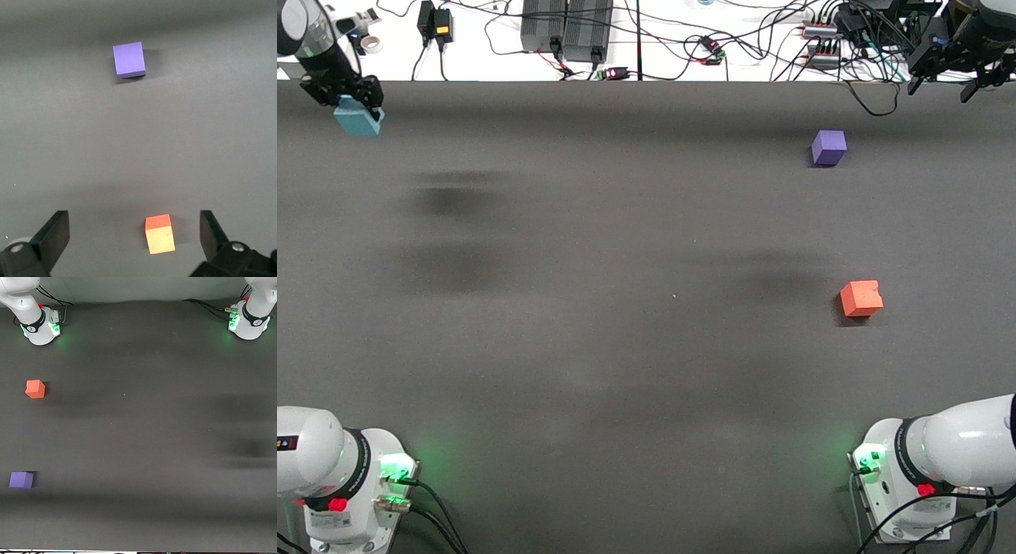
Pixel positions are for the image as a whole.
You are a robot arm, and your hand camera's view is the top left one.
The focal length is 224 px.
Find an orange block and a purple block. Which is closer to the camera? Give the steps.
Orange block: at (160, 233), depth ≈ 52.5 cm
Purple block: at (129, 58), depth ≈ 47.4 cm
Compare the depths: 47.4 < 52.5
Answer: purple block
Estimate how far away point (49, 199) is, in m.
0.584
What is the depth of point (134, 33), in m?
0.521
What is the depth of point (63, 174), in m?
0.574
